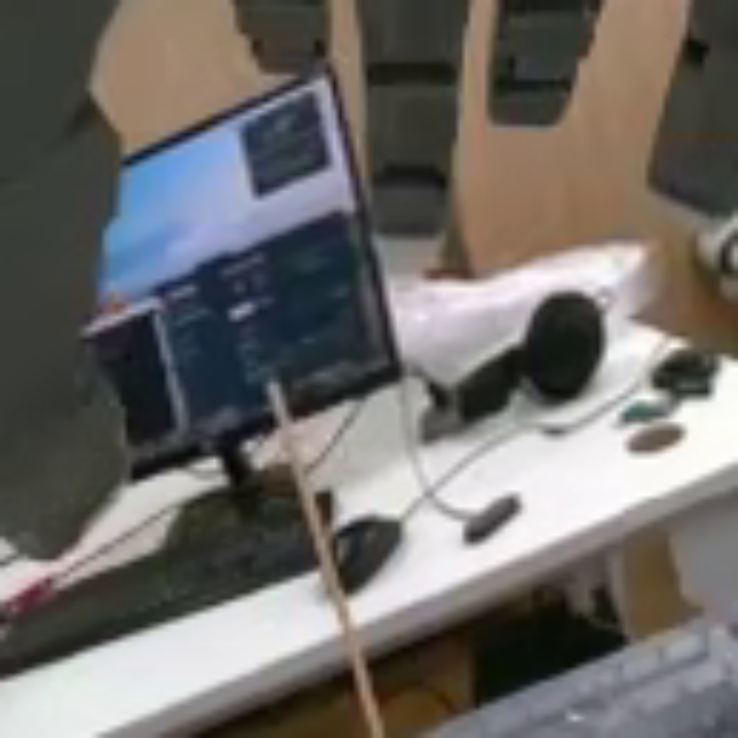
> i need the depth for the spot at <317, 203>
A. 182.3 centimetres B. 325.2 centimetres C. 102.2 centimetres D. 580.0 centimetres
C
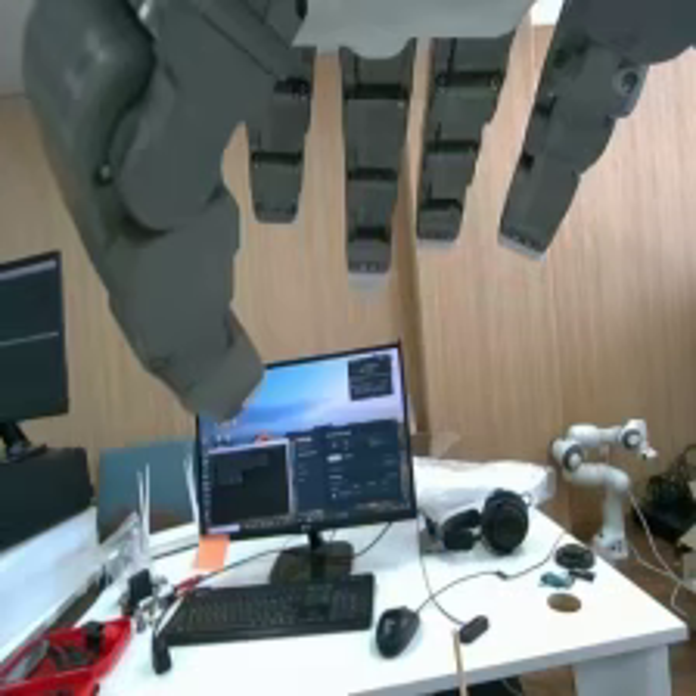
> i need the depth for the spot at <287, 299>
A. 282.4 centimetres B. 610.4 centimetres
A
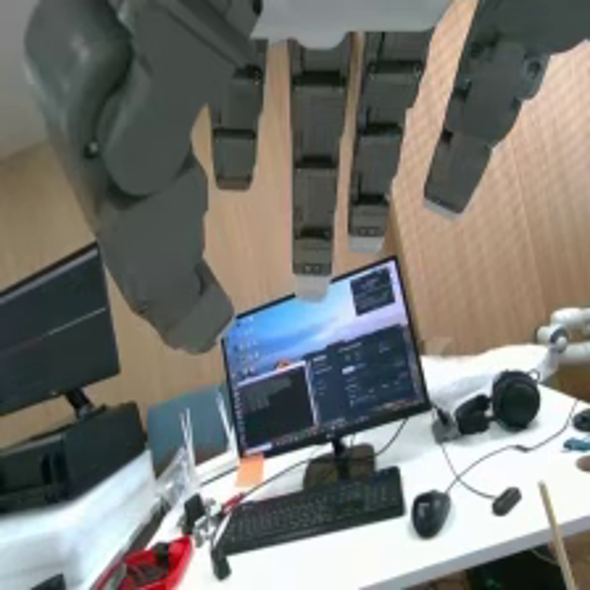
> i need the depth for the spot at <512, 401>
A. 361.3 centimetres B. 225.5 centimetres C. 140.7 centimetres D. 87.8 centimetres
D
